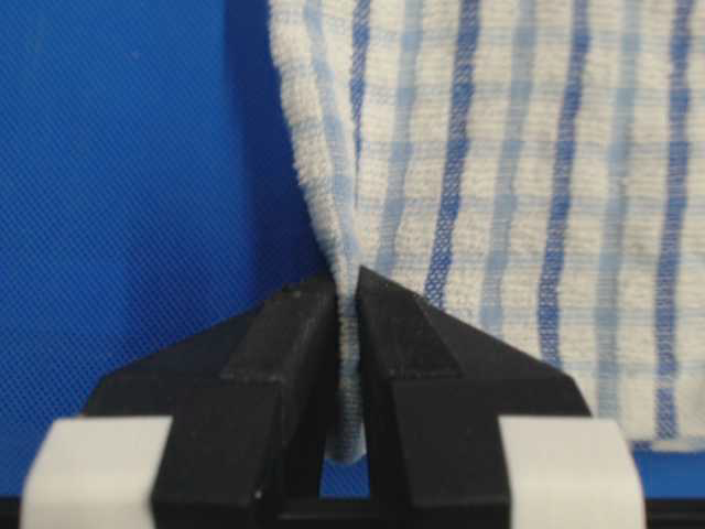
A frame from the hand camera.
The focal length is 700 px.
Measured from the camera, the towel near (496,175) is 17.0 cm away.
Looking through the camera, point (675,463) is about 17.9 cm away.
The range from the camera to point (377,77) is 16.8 cm.
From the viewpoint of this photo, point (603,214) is 17.4 cm away.
